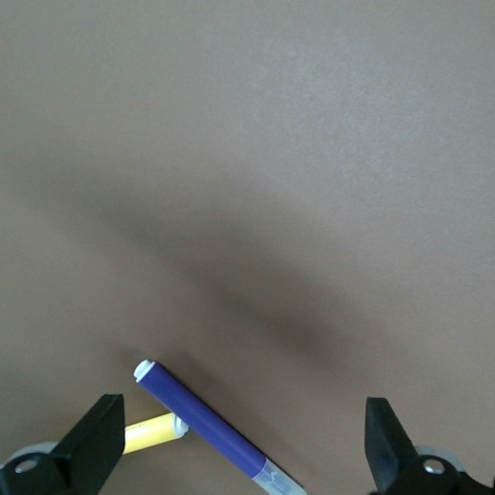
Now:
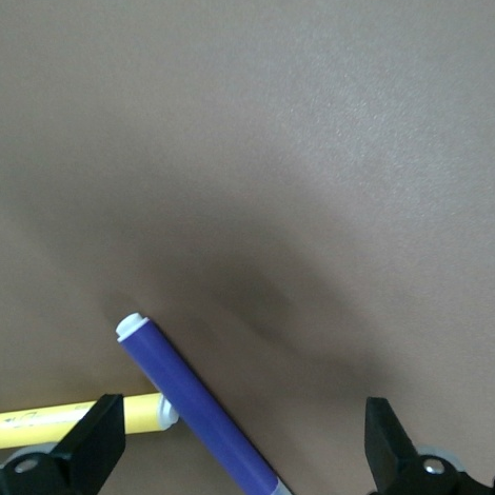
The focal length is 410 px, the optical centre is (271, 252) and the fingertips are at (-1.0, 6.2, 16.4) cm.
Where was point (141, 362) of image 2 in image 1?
[155, 394]
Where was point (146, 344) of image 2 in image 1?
[157, 382]
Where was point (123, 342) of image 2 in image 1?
[140, 382]
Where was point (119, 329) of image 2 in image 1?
[136, 373]
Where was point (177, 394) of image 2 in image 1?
[185, 413]
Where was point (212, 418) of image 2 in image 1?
[214, 427]
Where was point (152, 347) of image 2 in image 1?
[162, 383]
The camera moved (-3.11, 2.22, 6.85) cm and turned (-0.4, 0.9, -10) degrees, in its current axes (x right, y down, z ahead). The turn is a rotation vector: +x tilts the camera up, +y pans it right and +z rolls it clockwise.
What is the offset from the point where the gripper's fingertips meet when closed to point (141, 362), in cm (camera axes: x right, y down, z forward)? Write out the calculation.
In image 1: (155, 394)
Lens distortion: small, but the point shifts too little to triangulate reliably
Estimated depth ~ 17.0 cm
Right of the camera = (x - centre x) * depth / focal length = (141 - 271) * 17.0 / 410 = -5.4 cm
Down from the camera = (y - centre y) * depth / focal length = (362 - 252) * 17.0 / 410 = 4.6 cm
From the fingertips = (right, down, depth) - fingertips = (-5.4, 4.6, 17.0) - (-1.0, 6.2, 16.4) = (-4.4, -1.6, 0.6) cm
Between the fingers? maybe
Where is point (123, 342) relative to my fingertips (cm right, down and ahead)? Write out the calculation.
In image 1: (140, 382)
Lens distortion: small
Corrected for the turn = (140, 382) rotated by (0.4, -0.9, 10) degrees = (113, 354)
Disparity in y = 354 - 342 = 12 px
Pixels from centre = 354 - 252 = 102 px
Depth = (focal length * move down - pixels from centre * move ahead) / disparity = (410 * 2.22 - 102 * 6.85) / 12 = (910.2 - 698.7) / 12 = 211.5 / 12 = 17.6 cm
Right of the camera = (x - centre x) * depth / focal length = (123 - 271) * 17.6 / 410 = -6.4 cm
Down from the camera = (y - centre y) * depth / focal length = (342 - 252) * 17.6 / 410 = 3.9 cm
From the fingertips = (right, down, depth) - fingertips = (-6.4, 3.9, 17.6) - (-1.0, 6.2, 16.4) = (-5.4, -2.3, 1.2) cm
Between the fingers? no
